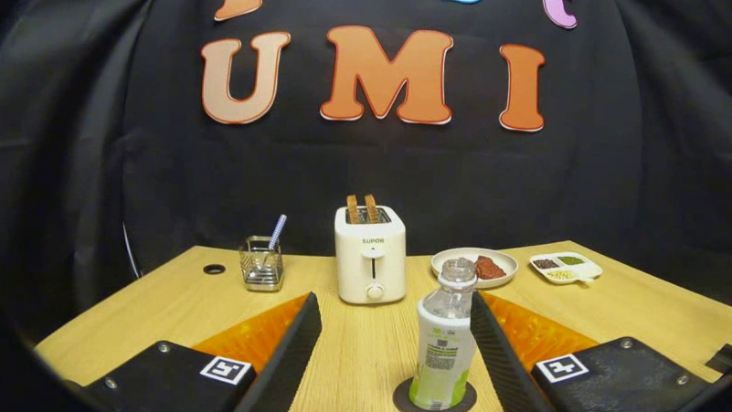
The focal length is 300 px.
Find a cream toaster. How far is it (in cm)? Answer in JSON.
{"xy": [366, 225], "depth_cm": 47.1}
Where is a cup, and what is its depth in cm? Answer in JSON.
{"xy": [261, 259], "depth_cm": 48.0}
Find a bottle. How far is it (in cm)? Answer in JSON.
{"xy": [448, 346], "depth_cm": 17.3}
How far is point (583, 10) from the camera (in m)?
0.856
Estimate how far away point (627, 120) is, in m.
0.877
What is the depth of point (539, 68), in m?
0.823
